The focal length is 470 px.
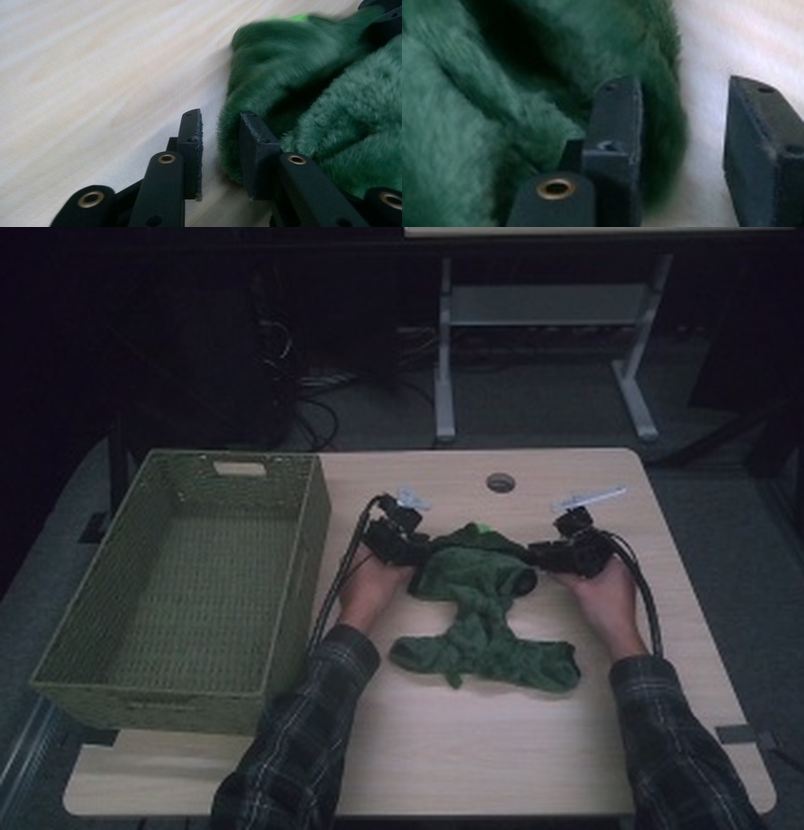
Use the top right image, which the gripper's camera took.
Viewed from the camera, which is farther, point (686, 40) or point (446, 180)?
point (686, 40)

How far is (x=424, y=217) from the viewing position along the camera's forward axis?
0.301 ft

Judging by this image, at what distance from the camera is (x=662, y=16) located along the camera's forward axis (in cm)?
11.2

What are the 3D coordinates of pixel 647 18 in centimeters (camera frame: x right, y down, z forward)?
(1.0, -2.2, 10.5)

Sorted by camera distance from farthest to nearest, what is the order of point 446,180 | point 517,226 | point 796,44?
point 796,44
point 446,180
point 517,226

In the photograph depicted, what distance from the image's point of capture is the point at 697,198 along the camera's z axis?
4.78 inches

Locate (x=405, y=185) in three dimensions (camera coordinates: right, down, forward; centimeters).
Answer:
(-3.7, 1.3, 9.3)

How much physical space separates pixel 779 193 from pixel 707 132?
5.6 cm

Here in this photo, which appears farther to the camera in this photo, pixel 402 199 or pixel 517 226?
pixel 402 199

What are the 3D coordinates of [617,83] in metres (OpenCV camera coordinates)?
(0.003, -0.006, 0.094)

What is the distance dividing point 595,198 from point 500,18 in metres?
0.061

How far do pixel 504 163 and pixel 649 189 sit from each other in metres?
0.040

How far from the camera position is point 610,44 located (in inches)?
3.83

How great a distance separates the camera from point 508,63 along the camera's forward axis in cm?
10.6

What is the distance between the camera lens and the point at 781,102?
0.285 ft

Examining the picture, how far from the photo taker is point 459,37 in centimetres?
9.8

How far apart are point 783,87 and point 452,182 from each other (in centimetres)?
9.0

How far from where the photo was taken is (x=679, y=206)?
12.3 cm

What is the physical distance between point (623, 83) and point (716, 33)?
0.060m

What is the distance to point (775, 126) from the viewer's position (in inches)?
3.12

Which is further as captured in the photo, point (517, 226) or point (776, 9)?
point (776, 9)

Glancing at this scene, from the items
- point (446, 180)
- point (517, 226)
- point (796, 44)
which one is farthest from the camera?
point (796, 44)

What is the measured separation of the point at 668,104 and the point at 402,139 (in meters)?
0.054
